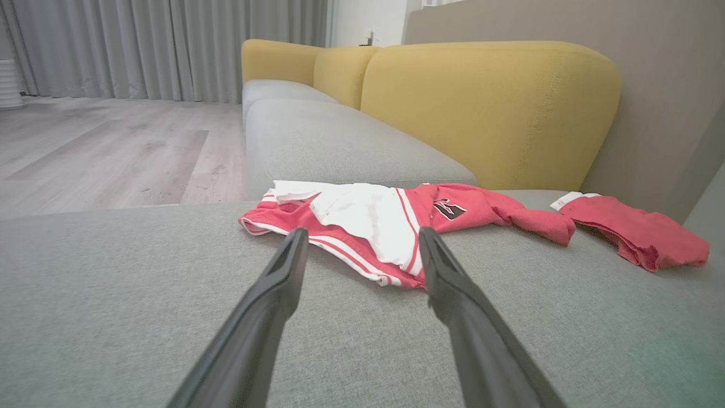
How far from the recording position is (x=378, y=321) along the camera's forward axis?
20.3 centimetres

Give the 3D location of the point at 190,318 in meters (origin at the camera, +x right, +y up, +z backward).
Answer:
(-0.119, -0.071, -0.188)

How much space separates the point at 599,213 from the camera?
37.0 cm

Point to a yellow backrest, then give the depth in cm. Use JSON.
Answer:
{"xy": [487, 114], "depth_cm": 74.4}

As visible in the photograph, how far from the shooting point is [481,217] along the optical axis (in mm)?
336

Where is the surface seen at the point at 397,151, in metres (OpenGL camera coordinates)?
(0.092, 0.168, -0.716)

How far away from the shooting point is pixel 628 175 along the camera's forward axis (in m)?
0.699

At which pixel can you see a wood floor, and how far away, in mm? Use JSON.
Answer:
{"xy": [114, 148], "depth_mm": 1491}

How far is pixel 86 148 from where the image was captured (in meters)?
1.436

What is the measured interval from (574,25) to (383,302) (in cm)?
106.1

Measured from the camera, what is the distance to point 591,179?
0.775 meters

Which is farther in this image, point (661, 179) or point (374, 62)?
point (374, 62)

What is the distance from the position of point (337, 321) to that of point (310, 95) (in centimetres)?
167.8

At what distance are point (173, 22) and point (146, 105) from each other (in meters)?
0.872

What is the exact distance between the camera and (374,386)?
0.537ft

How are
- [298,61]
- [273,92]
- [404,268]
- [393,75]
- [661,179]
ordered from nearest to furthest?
[404,268] → [661,179] → [393,75] → [273,92] → [298,61]

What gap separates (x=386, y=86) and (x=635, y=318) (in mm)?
1256

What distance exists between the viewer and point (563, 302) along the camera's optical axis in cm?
24.3

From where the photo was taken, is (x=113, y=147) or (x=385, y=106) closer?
(x=385, y=106)
